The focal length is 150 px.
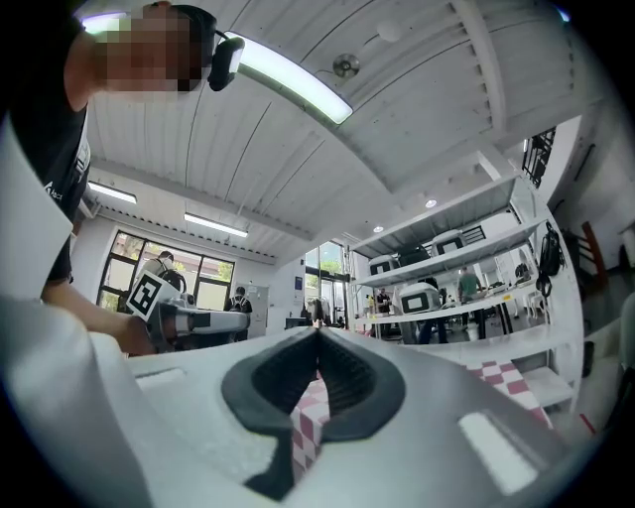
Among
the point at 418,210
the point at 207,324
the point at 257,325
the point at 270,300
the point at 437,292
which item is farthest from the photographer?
the point at 418,210

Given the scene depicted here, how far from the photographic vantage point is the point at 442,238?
1.180m

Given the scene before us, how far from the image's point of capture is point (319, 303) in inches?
209.29

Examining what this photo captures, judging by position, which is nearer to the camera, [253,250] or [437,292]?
[437,292]

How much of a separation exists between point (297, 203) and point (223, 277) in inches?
126.09

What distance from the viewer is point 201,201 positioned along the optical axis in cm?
212.2

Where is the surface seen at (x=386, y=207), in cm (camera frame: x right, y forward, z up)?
(111.5, 225.1, 74.9)

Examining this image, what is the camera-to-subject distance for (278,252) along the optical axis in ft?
14.803

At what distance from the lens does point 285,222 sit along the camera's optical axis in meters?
3.127

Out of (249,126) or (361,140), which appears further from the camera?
(361,140)

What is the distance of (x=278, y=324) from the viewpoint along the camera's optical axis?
12.616 feet

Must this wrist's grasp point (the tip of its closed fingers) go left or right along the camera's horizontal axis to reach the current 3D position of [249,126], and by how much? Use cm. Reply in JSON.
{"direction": "left", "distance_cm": 78.5}

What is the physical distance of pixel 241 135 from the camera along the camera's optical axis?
1.425 metres

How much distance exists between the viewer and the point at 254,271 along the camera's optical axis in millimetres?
4373

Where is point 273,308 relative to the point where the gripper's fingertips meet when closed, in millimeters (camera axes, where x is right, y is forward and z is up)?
(-1224, 3830, -1451)

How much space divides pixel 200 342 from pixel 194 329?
0.117 feet

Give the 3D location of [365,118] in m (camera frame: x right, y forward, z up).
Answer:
(0.537, 1.297, 1.520)

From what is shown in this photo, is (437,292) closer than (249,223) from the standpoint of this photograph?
Yes

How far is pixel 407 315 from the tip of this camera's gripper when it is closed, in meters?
1.413

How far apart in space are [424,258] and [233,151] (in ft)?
8.582

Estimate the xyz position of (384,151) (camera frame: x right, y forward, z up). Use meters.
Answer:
(0.887, 1.667, 1.367)

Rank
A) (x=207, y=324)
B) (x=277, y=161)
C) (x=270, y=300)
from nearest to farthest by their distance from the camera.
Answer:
1. (x=207, y=324)
2. (x=277, y=161)
3. (x=270, y=300)

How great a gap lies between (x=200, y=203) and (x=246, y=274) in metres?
2.538

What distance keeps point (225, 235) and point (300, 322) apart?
10.928 feet

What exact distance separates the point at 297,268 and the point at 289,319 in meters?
1.915

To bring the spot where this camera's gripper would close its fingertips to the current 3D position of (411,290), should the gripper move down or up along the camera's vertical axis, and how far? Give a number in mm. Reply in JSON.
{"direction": "down", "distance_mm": 273}

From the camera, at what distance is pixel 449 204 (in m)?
1.047
